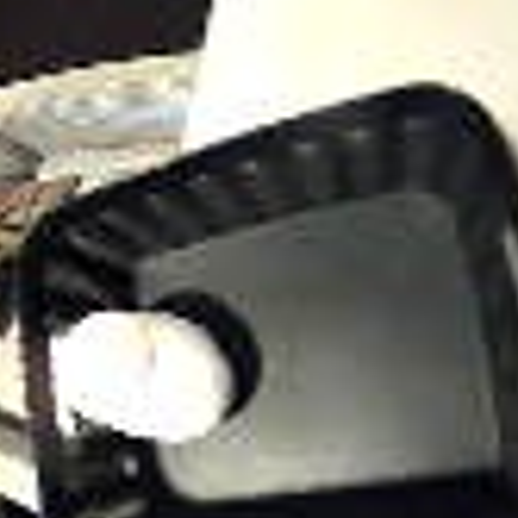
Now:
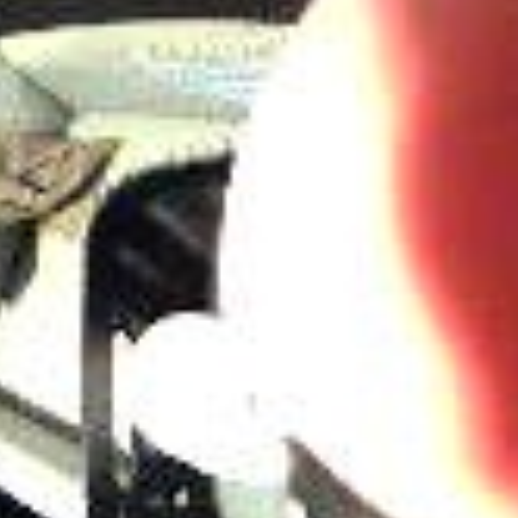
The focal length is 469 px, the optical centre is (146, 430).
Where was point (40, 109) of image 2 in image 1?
[9, 158]
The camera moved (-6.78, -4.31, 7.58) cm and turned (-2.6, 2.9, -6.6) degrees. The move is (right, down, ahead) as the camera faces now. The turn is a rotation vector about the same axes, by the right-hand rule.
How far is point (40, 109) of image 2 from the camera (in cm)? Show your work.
Match in image 1: (9, 158)
Lens distortion: too large to triangulate
Depth by eye ≈ 81.5 cm
